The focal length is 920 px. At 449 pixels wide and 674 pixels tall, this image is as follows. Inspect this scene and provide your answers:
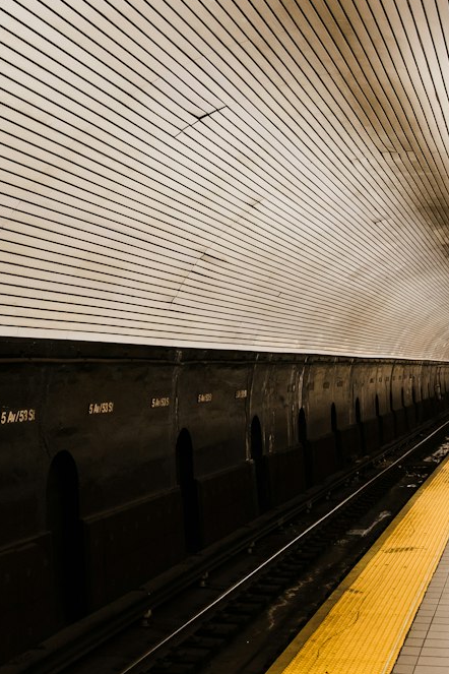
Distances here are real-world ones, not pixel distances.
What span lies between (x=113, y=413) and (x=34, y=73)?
166 inches

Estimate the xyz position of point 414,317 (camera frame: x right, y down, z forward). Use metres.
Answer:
(5.34, -0.58, 26.22)

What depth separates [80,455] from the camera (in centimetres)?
867

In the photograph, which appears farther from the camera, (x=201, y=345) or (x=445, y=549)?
(x=201, y=345)

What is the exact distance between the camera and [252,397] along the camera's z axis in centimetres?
1395

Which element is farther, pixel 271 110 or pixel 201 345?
pixel 201 345

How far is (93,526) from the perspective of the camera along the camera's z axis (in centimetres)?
867

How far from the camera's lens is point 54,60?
6042mm

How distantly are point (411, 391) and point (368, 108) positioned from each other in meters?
23.1

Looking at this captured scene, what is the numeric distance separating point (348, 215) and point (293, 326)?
2.84m

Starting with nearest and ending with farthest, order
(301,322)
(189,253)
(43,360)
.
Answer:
(43,360) → (189,253) → (301,322)

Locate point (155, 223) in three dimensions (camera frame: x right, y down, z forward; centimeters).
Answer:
(-69, -114, 910)

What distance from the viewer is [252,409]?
45.8 ft

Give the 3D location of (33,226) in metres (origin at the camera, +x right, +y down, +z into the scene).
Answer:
(-1.55, -0.90, 7.30)

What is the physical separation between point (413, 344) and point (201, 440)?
61.2 feet

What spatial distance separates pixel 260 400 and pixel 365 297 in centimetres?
527

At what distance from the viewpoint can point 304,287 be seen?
47.5 ft

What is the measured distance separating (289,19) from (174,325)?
4.58m

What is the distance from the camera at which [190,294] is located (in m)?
11.0

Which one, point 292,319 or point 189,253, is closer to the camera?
point 189,253

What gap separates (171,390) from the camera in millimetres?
10900

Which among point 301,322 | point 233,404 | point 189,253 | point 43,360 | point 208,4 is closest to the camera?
point 208,4

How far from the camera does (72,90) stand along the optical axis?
6.44 meters
